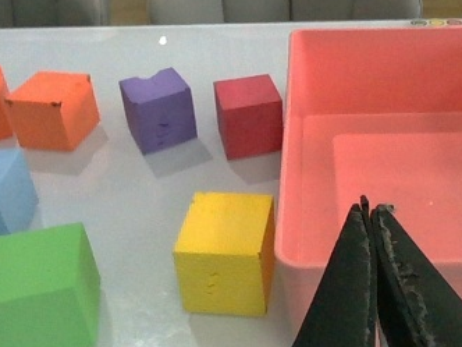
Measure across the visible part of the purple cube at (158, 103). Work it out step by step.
Actual size ≈ 7.3 cm
Endpoints: (151, 77), (169, 145)
Apparent size = √((169 − 151)² + (145 − 77)²) = 70 px
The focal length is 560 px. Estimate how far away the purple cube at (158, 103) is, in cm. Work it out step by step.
Distance from the camera = focal length × actual size / apparent size = 560 × 7.3 / 70 = 58.4 cm
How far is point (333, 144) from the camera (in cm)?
57.7
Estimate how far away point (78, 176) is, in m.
0.543
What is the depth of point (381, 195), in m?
0.507
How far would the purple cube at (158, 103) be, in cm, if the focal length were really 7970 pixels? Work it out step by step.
Distance from the camera = focal length × actual size / apparent size = 7970 × 7.3 / 70 = 831.2 cm
